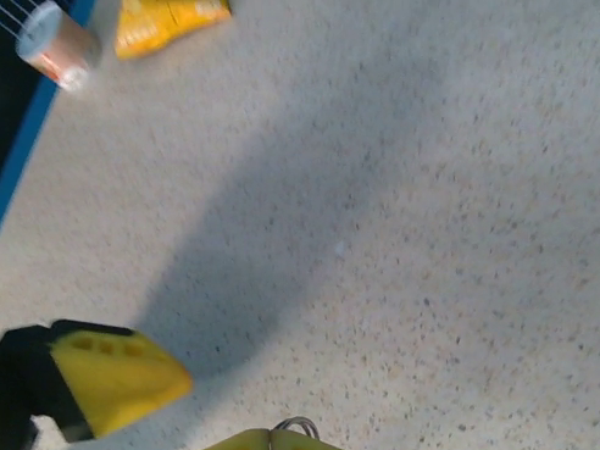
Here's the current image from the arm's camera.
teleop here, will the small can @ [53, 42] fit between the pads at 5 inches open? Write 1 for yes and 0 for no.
1
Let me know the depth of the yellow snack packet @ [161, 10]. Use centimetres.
48.0
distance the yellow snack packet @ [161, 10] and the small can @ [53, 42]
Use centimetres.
14.9
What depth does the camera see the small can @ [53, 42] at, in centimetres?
53.8
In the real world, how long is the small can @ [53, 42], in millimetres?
99
